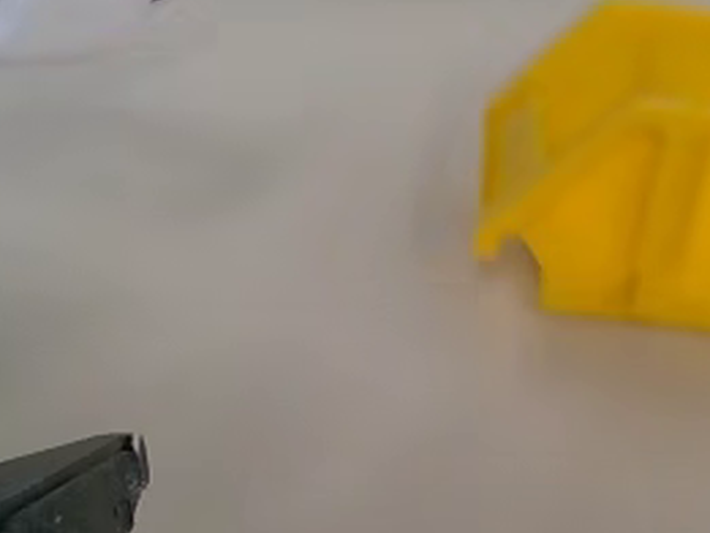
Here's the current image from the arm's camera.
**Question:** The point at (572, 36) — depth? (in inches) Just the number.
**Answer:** 16.4

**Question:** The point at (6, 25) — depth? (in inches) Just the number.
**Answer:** 11.1

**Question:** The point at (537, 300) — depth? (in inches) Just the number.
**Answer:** 14.2

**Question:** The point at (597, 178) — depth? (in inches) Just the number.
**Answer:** 12.7

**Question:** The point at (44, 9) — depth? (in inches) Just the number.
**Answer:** 11.1

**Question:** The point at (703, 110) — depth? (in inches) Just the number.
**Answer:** 12.1

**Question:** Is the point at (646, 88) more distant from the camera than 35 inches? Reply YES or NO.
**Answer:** NO

